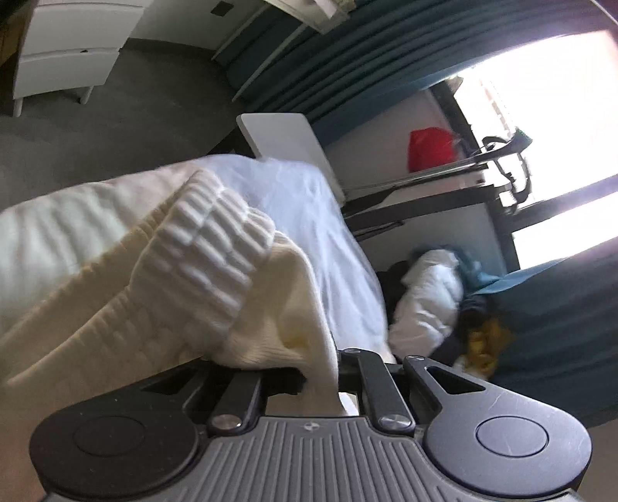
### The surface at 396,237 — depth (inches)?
52.7 in

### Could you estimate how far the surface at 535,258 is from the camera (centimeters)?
121.9 cm

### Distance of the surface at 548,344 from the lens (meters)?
1.119 m

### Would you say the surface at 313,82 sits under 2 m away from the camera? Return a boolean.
True

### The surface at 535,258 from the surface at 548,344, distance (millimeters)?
477 mm

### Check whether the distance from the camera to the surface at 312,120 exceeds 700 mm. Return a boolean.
True

